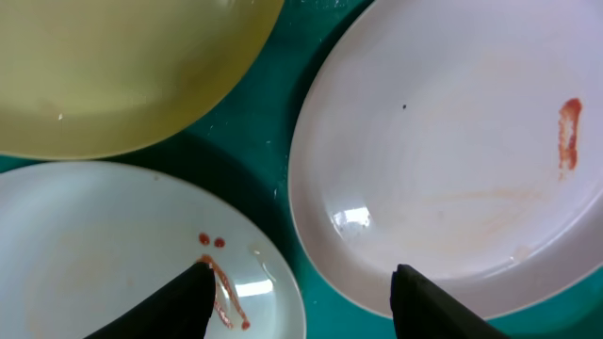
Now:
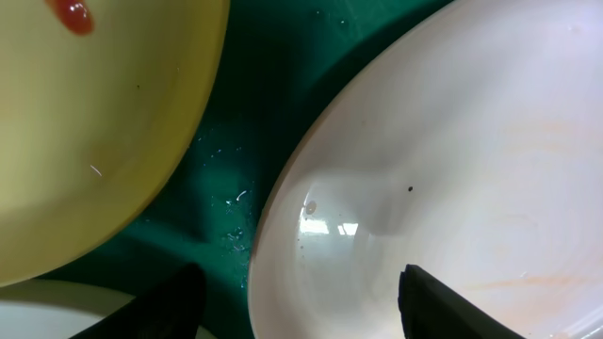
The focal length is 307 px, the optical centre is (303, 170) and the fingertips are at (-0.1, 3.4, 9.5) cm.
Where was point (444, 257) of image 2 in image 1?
[428, 170]
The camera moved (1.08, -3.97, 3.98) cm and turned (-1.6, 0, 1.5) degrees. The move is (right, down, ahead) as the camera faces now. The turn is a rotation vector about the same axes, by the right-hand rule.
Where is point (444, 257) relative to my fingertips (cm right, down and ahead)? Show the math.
Match in image 1: (428, 170)
Lens distortion: small
Without the rotation = (428, 170) rotated by (1.6, 0, -1.5) degrees = (428, 158)
Disparity in y = 158 - 257 = -99 px
Pixels from centre = 158 - 170 = -12 px
Depth = (focal length * move down - pixels from centre * move ahead) / disparity = (307 * (-3.97) - (-12) * 3.98) / (-99) = (-1218.79 - (-47.76)) / (-99) = -1171.03 / (-99) = 11.8 cm
Right of the camera = (x - centre x) * depth / focal length = (444 - 303) * 11.8 / 307 = 5.4 cm
Down from the camera = (y - centre y) * depth / focal length = (257 - 170) * 11.8 / 307 = 3.3 cm
From the fingertips = (right, down, depth) - fingertips = (5.4, 3.3, 11.8) - (-0.1, 3.4, 9.5) = (5.5, -0.1, 2.3) cm
Between the fingers? no
